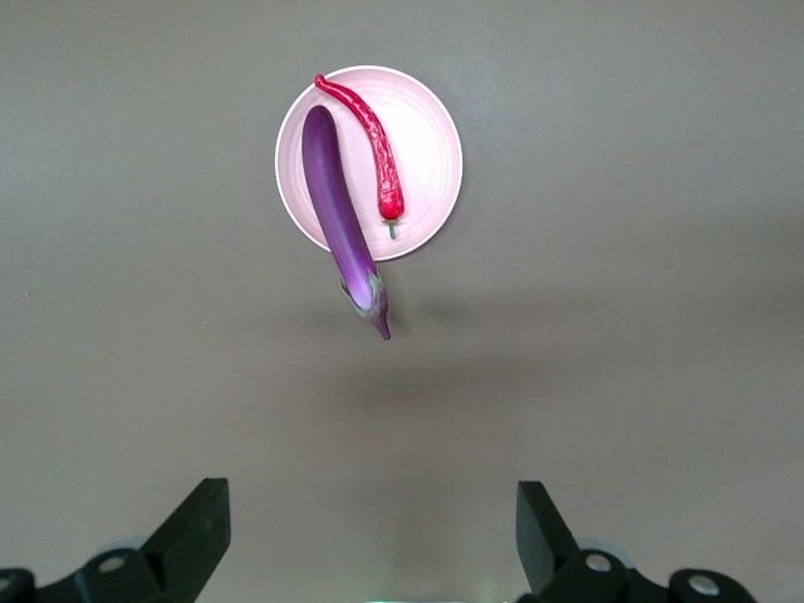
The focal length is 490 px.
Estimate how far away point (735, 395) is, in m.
0.561
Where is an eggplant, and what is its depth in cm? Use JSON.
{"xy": [361, 283], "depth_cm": 49.4}
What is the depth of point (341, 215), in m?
0.487
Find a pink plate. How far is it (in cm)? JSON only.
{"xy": [417, 122], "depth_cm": 51.5}
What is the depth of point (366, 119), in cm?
49.5
